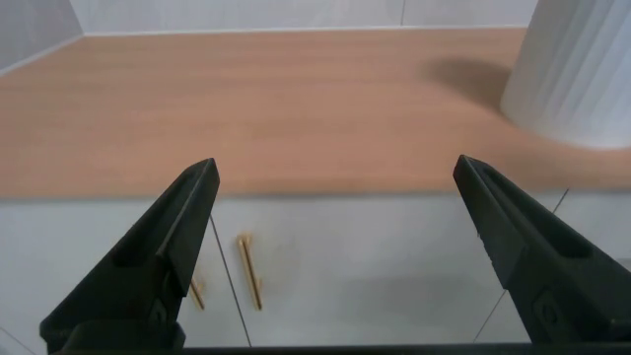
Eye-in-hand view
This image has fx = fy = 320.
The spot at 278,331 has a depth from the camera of 54 centimeters.
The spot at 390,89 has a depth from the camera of 48 centimeters.
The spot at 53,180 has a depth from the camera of 31 centimeters.
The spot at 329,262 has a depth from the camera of 41 centimeters.
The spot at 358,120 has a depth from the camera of 40 centimeters.
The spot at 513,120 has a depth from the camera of 40 centimeters.
